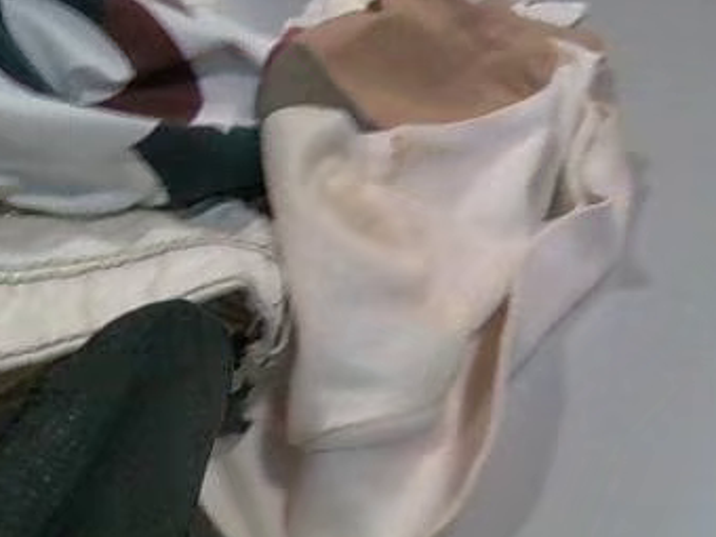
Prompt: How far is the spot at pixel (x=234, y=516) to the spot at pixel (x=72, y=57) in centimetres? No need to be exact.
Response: My estimate is 17 cm.

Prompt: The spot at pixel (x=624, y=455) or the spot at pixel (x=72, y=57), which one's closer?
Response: The nearer one is the spot at pixel (x=624, y=455).

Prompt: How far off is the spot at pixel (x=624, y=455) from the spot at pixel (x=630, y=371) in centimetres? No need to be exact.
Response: Close to 4 cm.

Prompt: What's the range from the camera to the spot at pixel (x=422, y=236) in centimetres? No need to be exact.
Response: The camera is 26 cm from the spot at pixel (x=422, y=236).

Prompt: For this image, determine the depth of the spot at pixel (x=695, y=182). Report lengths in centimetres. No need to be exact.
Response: Its depth is about 36 cm.

